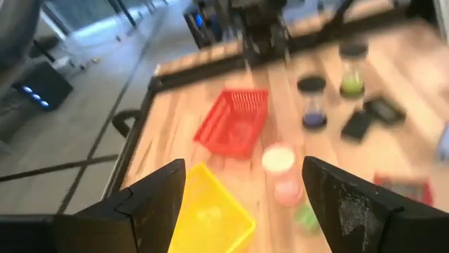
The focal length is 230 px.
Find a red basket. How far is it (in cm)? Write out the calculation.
Location: (235, 123)
Edges: (218, 155), (247, 89)
Apparent span = √((247 - 218)² + (155 - 89)²) = 72 px
True span ≈ 15.6 cm
Depth = focal length · true span / apparent span = 230 · 15.6 / 72 = 49.8 cm
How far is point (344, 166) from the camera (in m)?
0.36
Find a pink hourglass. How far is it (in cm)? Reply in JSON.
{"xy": [278, 172], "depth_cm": 28.8}
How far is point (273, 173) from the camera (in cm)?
29.3
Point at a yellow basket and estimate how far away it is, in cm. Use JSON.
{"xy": [207, 215], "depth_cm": 38.7}
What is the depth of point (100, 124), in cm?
246.8
